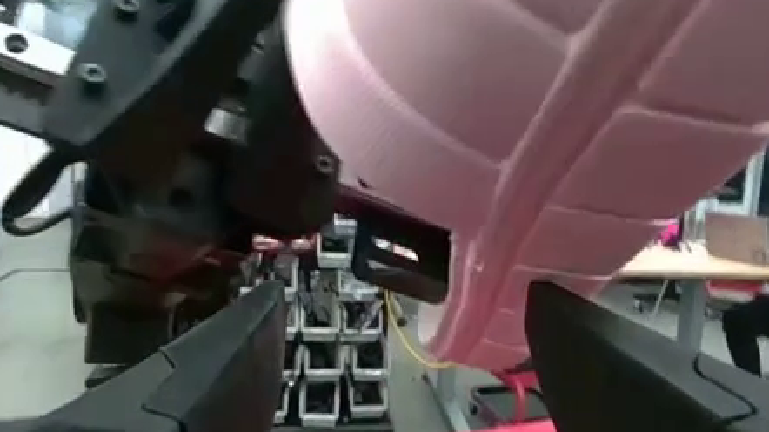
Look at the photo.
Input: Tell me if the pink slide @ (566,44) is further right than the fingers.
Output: Yes.
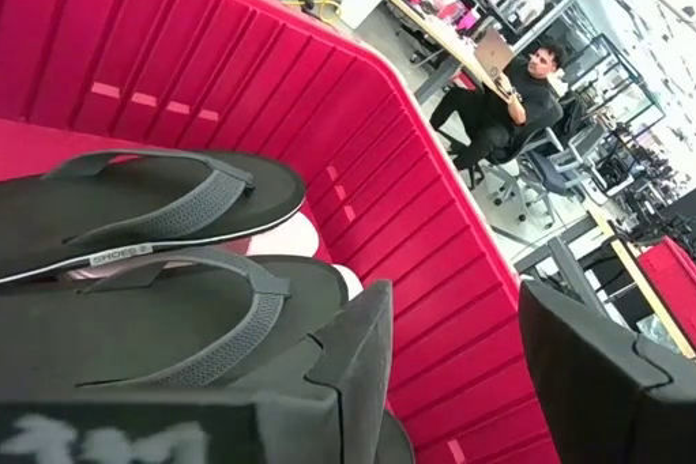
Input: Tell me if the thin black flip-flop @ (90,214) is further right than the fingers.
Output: No.
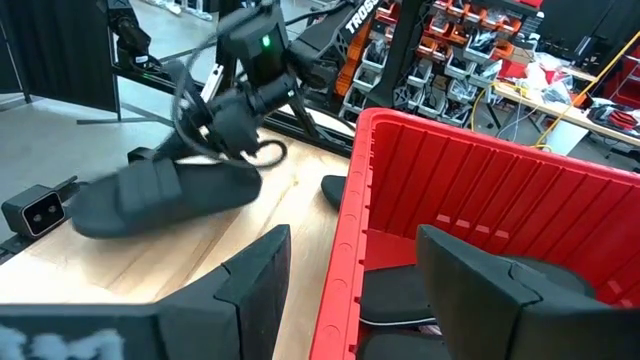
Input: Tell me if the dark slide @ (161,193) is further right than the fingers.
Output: No.
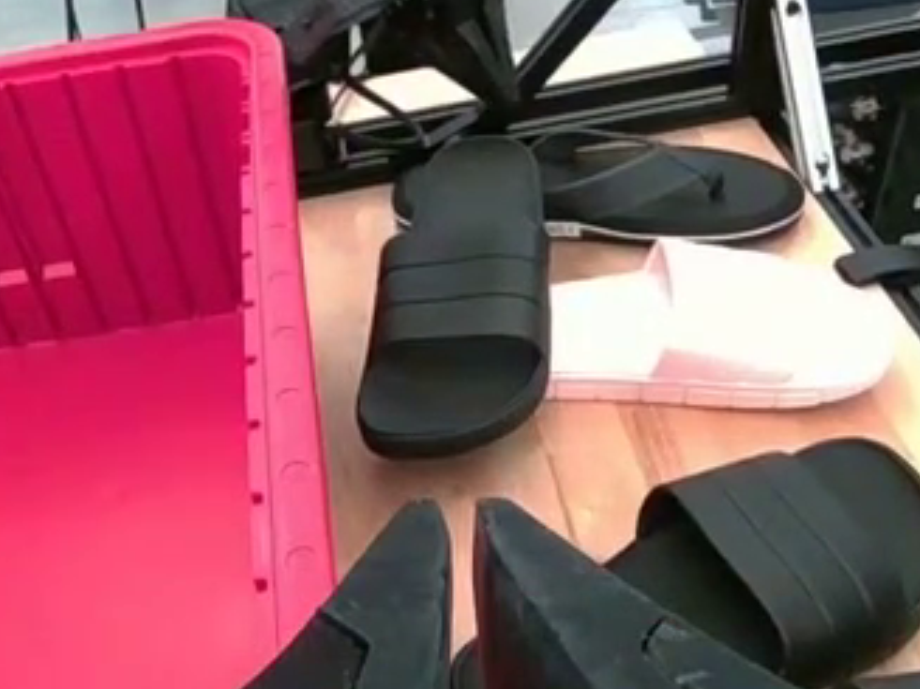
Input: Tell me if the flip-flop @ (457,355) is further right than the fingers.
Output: Yes.
